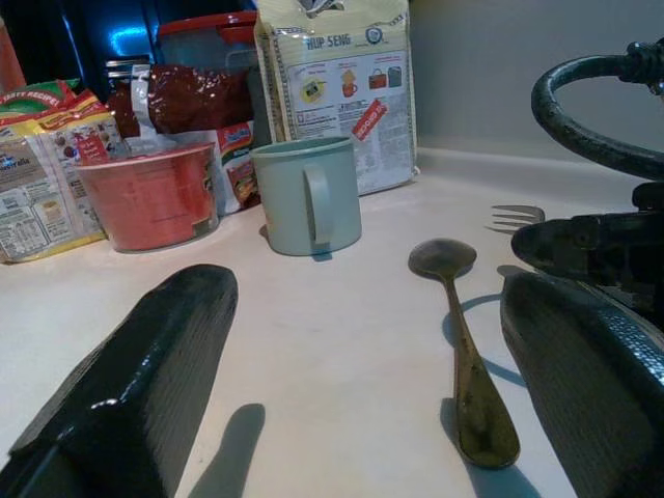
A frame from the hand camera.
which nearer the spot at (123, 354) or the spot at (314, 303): The spot at (123, 354)
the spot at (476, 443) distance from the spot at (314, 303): 13.1 centimetres
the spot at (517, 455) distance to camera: 12.9 centimetres
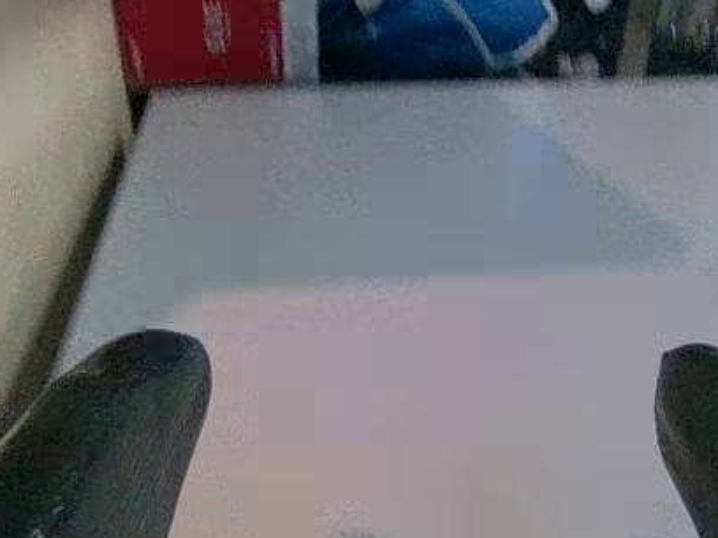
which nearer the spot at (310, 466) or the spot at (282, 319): The spot at (310, 466)
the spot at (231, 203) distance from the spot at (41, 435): 35.2 centimetres
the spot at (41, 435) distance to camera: 6.9 centimetres
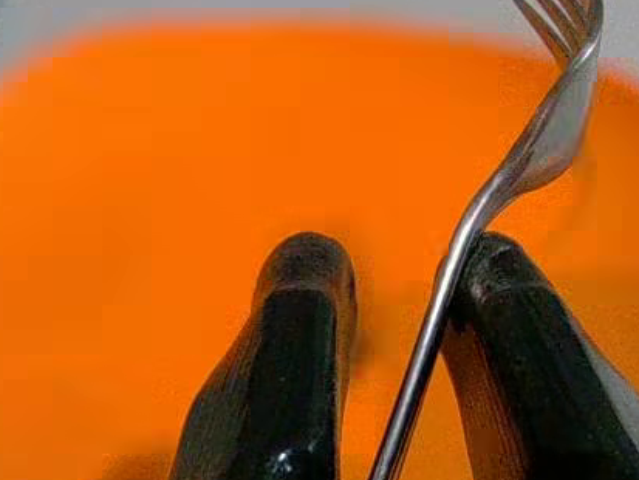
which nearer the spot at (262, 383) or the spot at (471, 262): The spot at (262, 383)
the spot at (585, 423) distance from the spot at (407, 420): 3.2 centimetres
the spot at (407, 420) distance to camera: 8.8 centimetres
